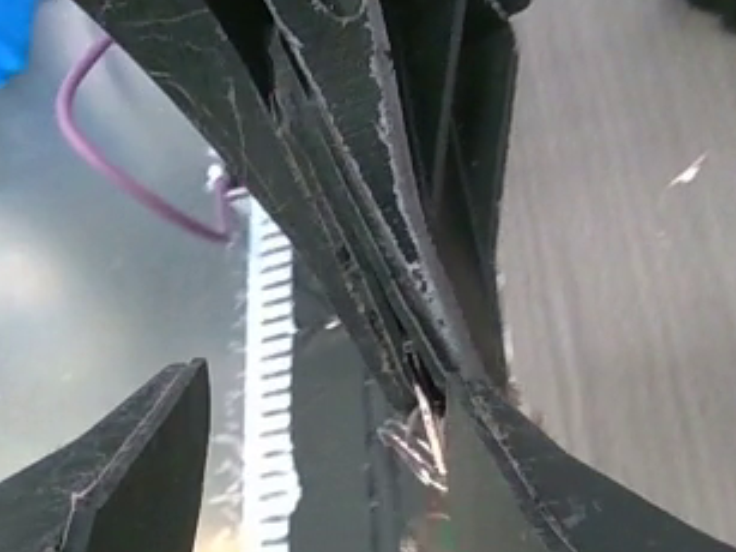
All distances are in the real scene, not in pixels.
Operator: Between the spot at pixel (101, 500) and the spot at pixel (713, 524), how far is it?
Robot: 34.9cm
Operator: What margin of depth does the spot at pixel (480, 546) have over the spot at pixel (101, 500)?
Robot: 2.0cm
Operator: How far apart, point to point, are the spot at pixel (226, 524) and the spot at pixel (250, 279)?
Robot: 13.9cm
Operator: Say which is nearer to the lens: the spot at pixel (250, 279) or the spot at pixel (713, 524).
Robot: the spot at pixel (713, 524)
